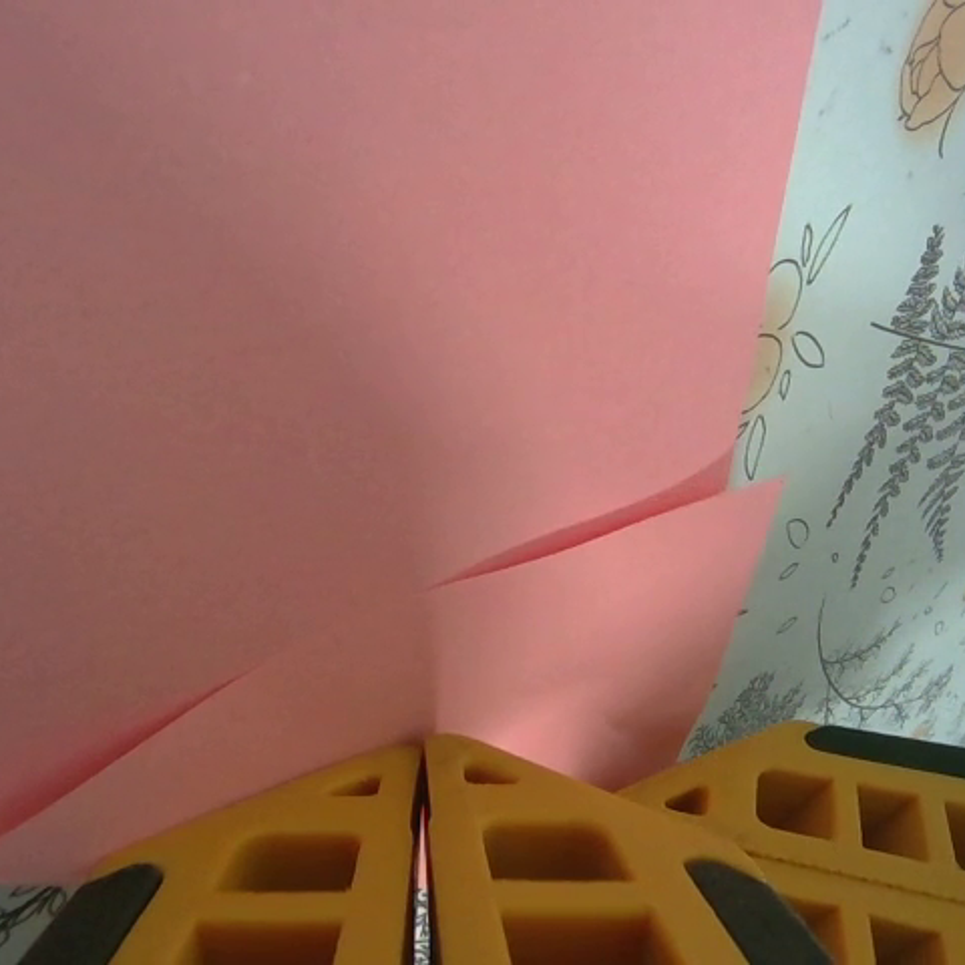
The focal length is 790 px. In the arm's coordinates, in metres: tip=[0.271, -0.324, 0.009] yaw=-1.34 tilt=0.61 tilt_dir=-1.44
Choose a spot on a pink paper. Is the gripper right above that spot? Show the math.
Pink paper: pixel (575, 658)
Going straight down, the gripper lands at: (417, 774)
Error right in the image ≈ 0.024 m
Error up in the image ≈ 0.007 m
Image right, in the arm's axes = (cos(yaw), sin(yaw)) = (cos(-1.34), sin(-1.34)) = (0.229, -0.973)
Image up, in the arm's axes = (-sin(yaw), cos(yaw)) = (0.973, 0.229)
Move = error right × image right + error up × image up = 0.024 × (0.229, -0.973) + 0.007 × (0.973, 0.229) = (0.012, -0.022) m
Goal = tip + move = (0.271, -0.324) + (0.012, -0.022) = (0.283, -0.346) m
Length of the move = √(0.012² + (-0.022)²) = 0.025 m
Lined up (within 0.02 m)? 0.025 ≥ 0.02, so no
